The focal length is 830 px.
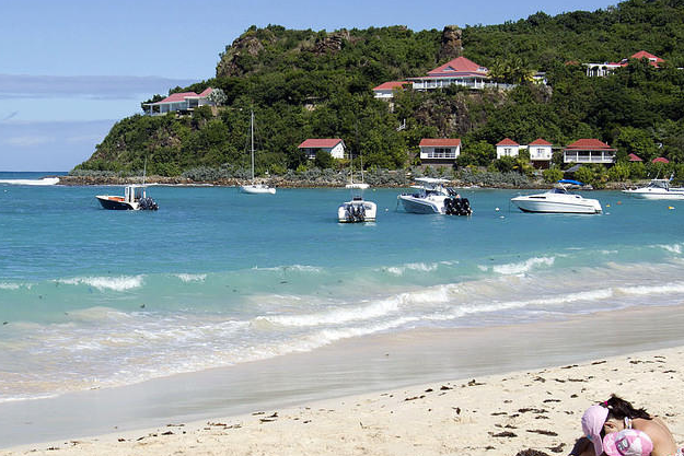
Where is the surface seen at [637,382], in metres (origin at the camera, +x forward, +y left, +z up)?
(11.34, -3.92, -2.06)

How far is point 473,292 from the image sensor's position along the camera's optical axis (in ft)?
72.3

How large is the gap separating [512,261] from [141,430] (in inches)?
790

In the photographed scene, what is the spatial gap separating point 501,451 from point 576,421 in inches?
58.4

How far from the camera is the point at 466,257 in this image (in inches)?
1186

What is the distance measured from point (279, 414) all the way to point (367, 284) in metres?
12.7

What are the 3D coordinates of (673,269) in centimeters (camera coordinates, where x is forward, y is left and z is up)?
(2757, -1068, -135)

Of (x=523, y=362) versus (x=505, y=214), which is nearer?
(x=523, y=362)

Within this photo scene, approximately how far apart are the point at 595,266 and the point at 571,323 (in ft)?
33.4

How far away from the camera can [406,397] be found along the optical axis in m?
10.9

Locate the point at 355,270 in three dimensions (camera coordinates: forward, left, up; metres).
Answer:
(24.67, -0.37, -1.27)

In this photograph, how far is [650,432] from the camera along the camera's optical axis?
5.65 meters

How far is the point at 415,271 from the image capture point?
984 inches

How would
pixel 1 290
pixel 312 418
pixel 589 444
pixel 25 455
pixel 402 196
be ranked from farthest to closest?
pixel 402 196
pixel 1 290
pixel 312 418
pixel 25 455
pixel 589 444

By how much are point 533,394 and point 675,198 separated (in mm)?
72442

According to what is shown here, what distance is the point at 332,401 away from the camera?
10912 mm

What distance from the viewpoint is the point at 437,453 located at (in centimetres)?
828

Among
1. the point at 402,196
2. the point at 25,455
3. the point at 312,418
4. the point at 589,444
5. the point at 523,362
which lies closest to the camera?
the point at 589,444

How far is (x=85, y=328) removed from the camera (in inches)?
628

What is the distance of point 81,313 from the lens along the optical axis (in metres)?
17.3

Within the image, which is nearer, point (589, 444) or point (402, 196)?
point (589, 444)

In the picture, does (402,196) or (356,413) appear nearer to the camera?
(356,413)

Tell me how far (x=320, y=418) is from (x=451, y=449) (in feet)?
6.27
